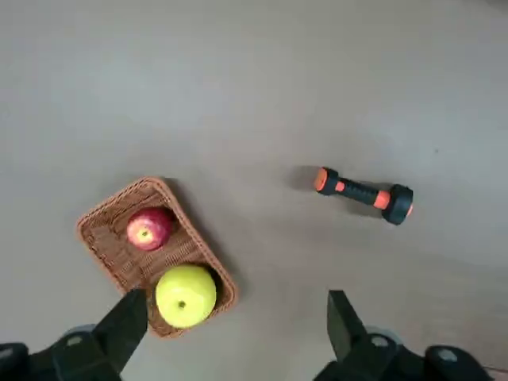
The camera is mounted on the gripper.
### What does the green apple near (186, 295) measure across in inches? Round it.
4

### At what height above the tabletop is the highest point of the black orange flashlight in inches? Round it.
3

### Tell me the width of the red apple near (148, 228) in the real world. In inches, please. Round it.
3

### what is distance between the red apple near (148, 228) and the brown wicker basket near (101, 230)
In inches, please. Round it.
5

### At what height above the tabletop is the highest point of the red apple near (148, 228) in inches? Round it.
3

